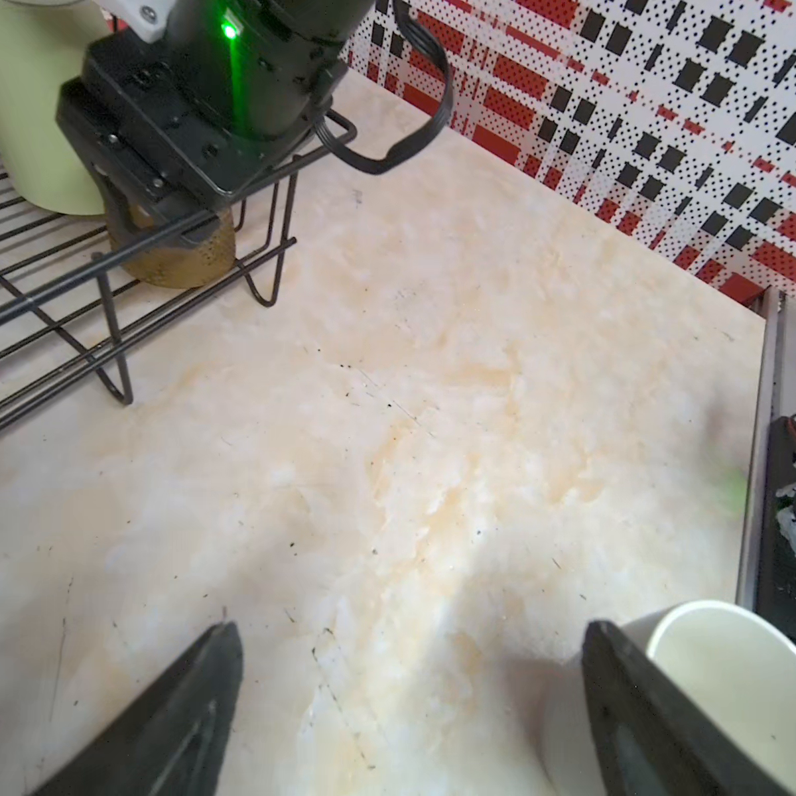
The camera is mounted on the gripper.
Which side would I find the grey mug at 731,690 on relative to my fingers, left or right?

From what I can see, right.

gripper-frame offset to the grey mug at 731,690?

Shift 133 millimeters to the right, 97 millimeters down and 50 millimeters forward.

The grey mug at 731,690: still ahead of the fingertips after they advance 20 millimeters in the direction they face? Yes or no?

yes

